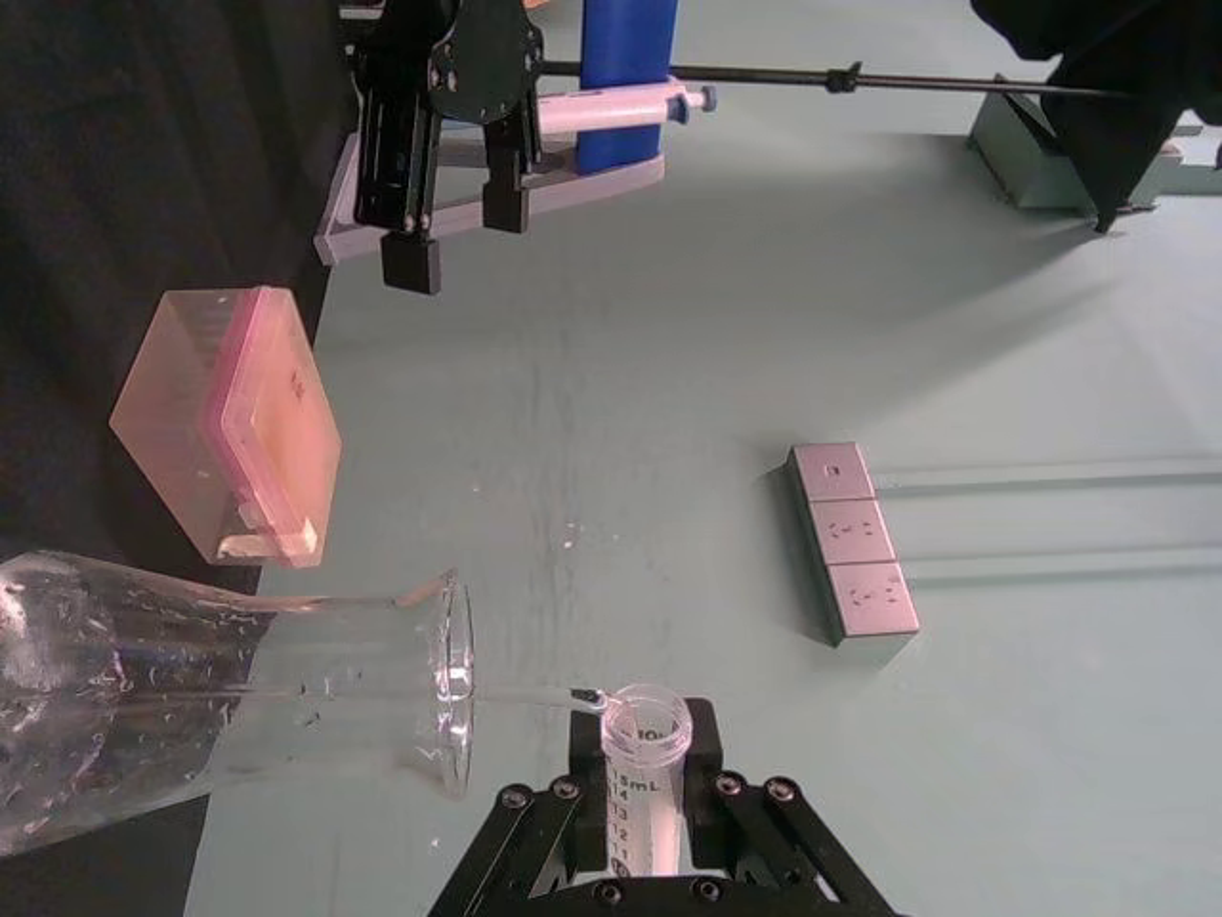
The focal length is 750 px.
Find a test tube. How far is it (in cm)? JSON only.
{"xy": [646, 721], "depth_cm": 14.9}
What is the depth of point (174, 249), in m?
0.346
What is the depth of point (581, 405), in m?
1.000
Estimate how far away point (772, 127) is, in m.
1.462
